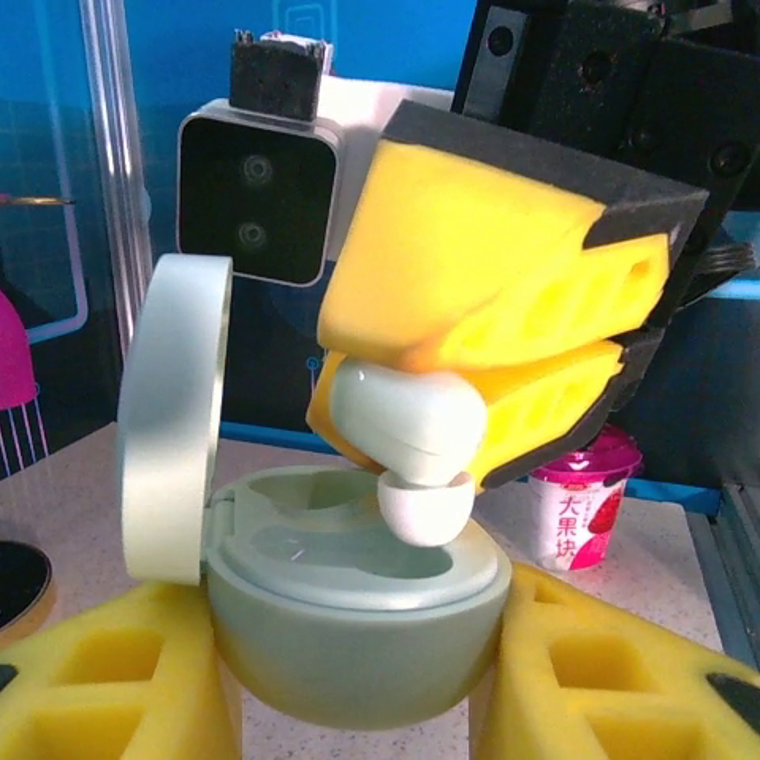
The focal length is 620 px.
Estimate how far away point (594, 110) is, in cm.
12.3
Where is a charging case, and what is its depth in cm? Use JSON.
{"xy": [357, 629], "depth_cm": 6.3}
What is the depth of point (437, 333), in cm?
7.6
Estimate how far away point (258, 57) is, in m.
0.154
